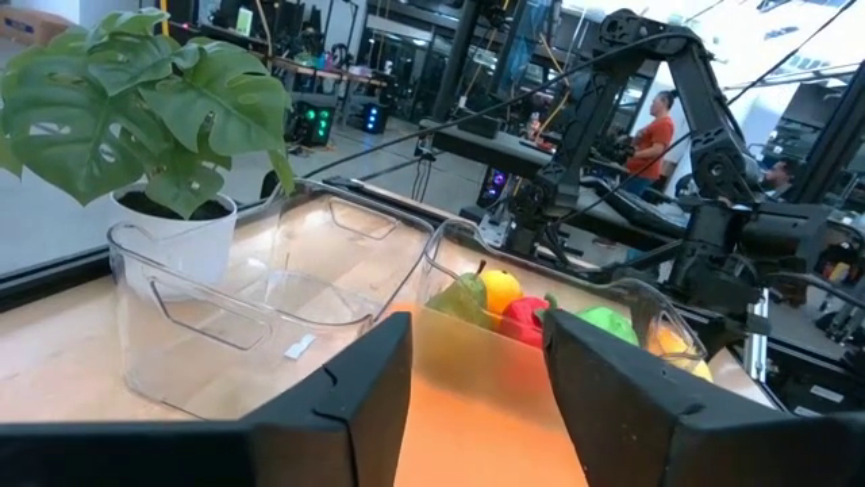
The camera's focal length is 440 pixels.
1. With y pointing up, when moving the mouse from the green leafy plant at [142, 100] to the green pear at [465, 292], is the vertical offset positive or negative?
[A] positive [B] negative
[B]
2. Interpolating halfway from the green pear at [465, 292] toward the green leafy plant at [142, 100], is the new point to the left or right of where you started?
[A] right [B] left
[B]
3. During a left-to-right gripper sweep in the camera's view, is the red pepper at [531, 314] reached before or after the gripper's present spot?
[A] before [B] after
[B]
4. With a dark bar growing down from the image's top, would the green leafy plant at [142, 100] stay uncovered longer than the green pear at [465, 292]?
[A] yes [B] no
[B]
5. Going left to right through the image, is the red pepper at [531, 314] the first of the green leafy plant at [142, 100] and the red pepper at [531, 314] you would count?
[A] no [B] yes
[A]
